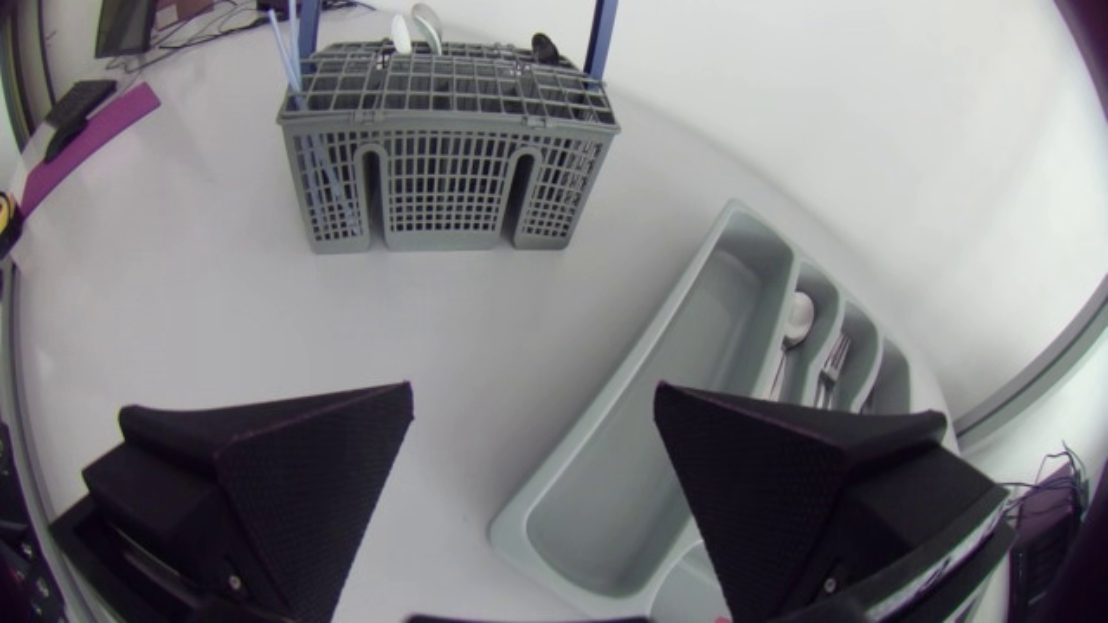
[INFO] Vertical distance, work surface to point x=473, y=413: 0.0 cm
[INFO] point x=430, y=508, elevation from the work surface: 0.0 cm
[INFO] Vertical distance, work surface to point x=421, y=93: 12.2 cm
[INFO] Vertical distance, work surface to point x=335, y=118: 11.7 cm
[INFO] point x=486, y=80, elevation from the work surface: 12.7 cm
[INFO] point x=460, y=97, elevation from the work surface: 12.2 cm
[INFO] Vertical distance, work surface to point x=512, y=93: 12.2 cm
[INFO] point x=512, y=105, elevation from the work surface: 11.9 cm
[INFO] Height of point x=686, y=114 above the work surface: 1.8 cm
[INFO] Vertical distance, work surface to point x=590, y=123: 12.0 cm
